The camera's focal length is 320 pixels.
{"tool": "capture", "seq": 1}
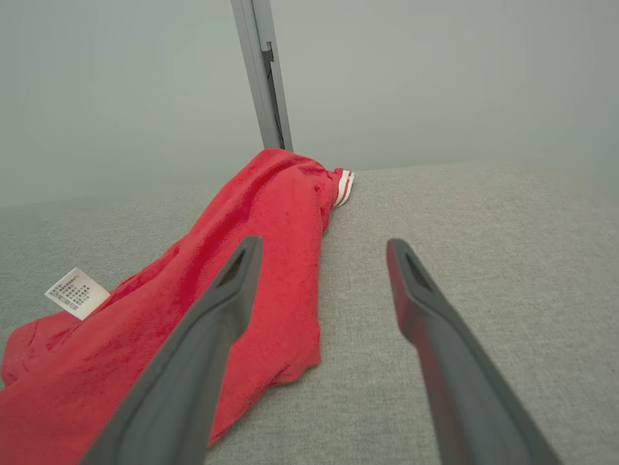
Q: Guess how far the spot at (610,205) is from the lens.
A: approx. 12.3 in
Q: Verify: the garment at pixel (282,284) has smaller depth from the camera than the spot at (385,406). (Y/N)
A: N
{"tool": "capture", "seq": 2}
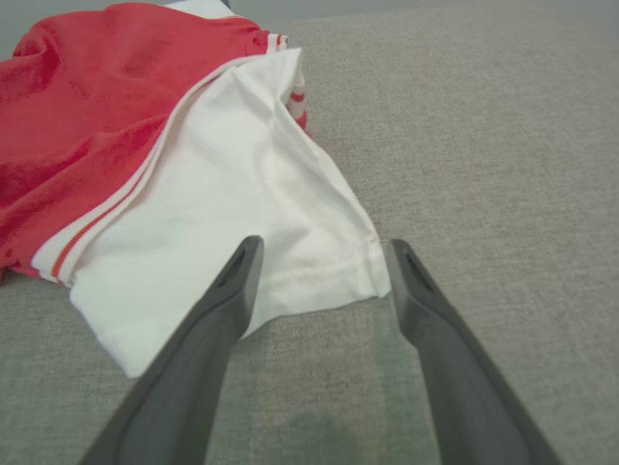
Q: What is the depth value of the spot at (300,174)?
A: approx. 5.0 in
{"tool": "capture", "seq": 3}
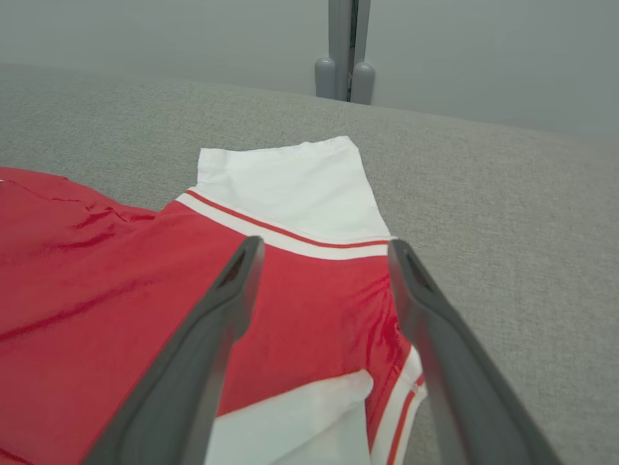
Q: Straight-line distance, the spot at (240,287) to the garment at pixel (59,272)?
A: approx. 7.9 in
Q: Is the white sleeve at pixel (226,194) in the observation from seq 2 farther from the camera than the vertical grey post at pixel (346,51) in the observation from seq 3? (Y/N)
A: N
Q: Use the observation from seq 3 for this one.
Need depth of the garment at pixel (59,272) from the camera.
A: approx. 8.6 in
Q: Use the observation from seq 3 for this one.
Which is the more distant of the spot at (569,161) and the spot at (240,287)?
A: the spot at (569,161)
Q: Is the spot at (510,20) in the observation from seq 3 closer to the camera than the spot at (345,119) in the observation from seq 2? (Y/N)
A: N
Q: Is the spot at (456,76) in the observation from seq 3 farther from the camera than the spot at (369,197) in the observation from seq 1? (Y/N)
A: Y
